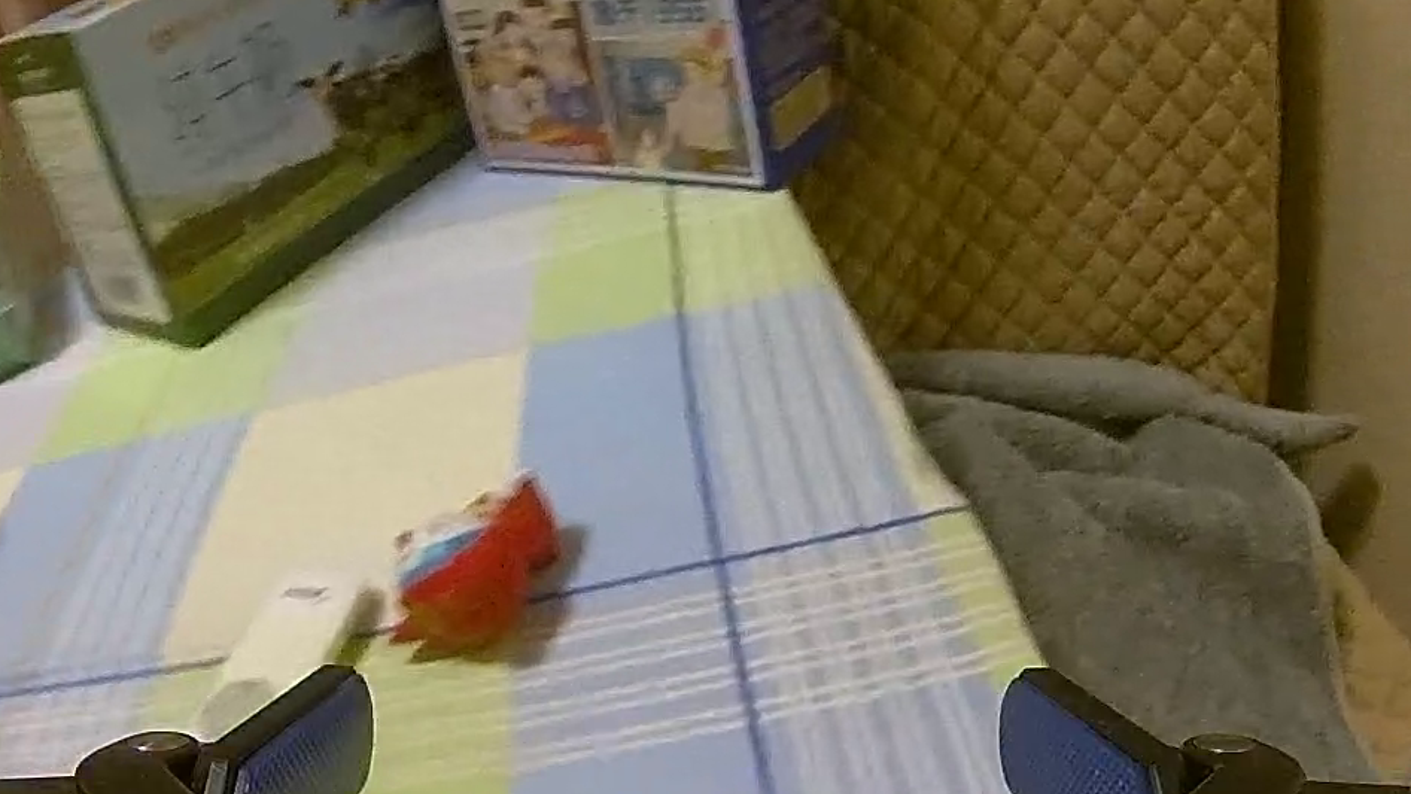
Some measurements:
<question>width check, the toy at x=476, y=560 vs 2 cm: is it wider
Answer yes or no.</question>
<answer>yes</answer>
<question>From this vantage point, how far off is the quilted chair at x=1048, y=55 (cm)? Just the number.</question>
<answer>70.8</answer>
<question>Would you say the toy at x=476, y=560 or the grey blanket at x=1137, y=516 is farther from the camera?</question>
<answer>grey blanket</answer>
